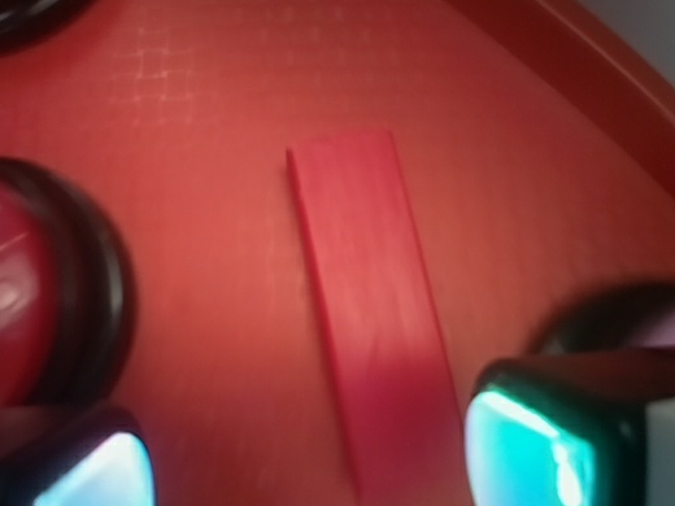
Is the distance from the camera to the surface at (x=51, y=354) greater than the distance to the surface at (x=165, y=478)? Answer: Nope.
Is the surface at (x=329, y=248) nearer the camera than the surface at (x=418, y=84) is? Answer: Yep.
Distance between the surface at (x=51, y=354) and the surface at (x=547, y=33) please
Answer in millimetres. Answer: 163
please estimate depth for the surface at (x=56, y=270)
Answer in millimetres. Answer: 89
